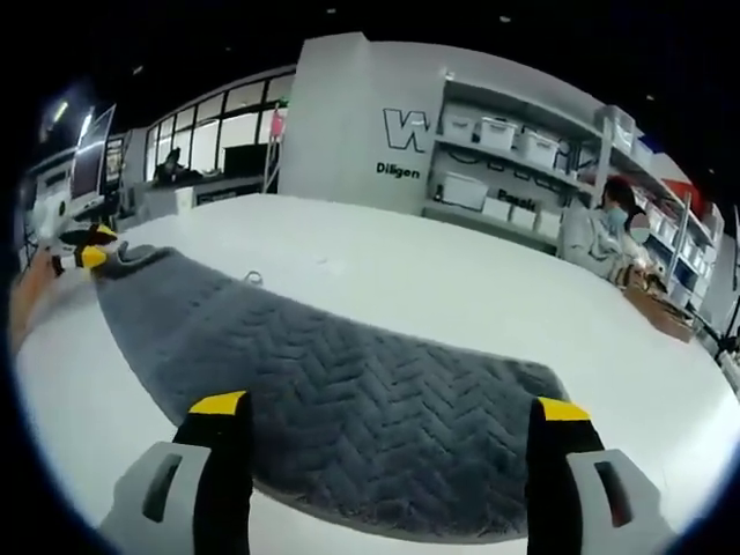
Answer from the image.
Question: What distance separates the spot at [278, 138] from the camera? Spell it out.
Answer: two hundred ten centimetres

Question: How much distance separates the camera from the spot at [449, 356]? Spell it out.
Answer: twenty-one centimetres

Question: Depth to the spot at [470, 90], please. Spell it out.
Answer: one hundred forty-seven centimetres

Question: When you look at this photo, can you tell me which of the two, the spot at [195, 286] or the spot at [239, 341], is positioned farther away from the camera that took it?
Answer: the spot at [195, 286]

Question: At what distance from the camera does the spot at [387, 489] appear? Spell it out.
Answer: ten centimetres

